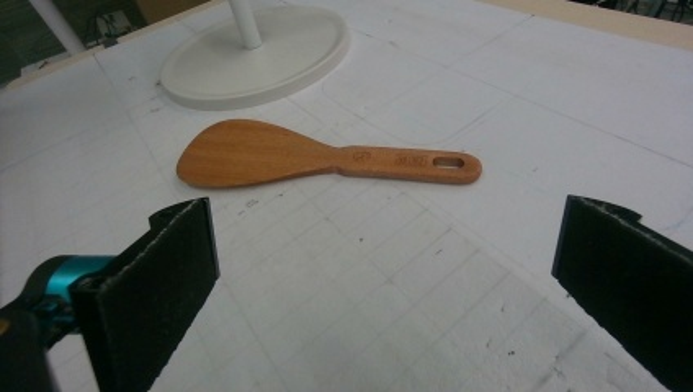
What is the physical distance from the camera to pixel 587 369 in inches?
5.80

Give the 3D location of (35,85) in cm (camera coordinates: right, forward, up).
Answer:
(-39.0, 44.3, 13.8)

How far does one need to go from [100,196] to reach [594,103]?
0.378 meters

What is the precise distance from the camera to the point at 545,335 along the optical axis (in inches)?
6.24

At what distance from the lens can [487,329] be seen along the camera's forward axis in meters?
0.164

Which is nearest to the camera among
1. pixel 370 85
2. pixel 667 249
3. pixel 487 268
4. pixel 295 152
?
pixel 667 249

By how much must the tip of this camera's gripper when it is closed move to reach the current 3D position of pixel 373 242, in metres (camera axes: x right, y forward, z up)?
(0.007, 0.094, -0.021)

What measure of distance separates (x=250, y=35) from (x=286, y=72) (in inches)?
3.07

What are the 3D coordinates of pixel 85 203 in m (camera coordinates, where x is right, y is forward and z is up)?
(-0.201, 0.272, -0.006)

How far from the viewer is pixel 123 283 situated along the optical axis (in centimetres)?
5.9

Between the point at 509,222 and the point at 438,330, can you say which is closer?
the point at 438,330

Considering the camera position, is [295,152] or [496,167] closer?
[496,167]

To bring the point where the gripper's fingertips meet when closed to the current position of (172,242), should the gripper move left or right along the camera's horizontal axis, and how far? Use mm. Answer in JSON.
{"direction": "left", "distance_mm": 45}

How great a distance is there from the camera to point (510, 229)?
0.649 ft

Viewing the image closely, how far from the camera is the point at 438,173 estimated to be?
0.734 ft

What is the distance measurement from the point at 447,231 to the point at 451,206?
0.018 meters

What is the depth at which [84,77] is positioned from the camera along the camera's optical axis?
435 mm

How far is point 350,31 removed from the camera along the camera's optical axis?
399 millimetres

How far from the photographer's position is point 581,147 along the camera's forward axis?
0.755 feet

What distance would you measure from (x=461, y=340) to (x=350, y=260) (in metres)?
0.070

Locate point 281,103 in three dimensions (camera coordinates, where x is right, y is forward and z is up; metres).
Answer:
(-0.058, 0.321, 0.083)

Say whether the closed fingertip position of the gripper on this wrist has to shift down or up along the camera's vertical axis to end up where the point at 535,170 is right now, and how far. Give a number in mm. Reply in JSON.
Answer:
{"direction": "up", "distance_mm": 22}

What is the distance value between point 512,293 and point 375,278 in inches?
2.69

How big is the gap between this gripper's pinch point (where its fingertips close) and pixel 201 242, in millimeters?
52

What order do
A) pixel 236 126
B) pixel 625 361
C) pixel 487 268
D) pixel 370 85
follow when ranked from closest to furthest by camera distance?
pixel 625 361
pixel 487 268
pixel 236 126
pixel 370 85

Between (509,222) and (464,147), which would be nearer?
(509,222)

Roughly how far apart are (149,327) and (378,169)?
0.184 m
